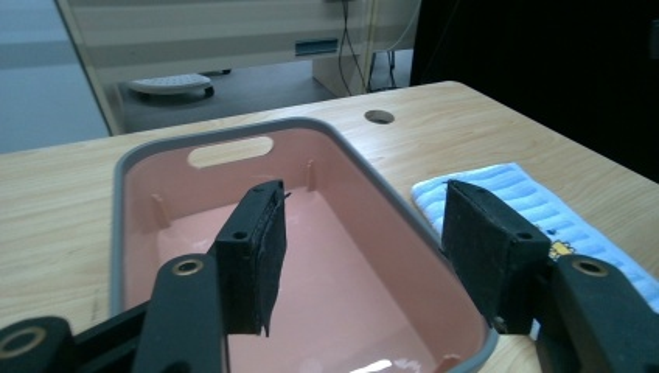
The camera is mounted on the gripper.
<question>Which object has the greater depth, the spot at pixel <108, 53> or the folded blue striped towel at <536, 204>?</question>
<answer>spot at pixel <108, 53></answer>
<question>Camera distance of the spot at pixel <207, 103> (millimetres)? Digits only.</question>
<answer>1801</answer>
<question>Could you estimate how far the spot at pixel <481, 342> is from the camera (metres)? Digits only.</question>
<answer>0.190</answer>
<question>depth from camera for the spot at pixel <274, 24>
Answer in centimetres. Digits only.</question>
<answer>138.8</answer>
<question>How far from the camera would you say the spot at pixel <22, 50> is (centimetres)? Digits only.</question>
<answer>104.3</answer>
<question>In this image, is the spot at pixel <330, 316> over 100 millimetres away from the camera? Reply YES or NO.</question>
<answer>YES</answer>
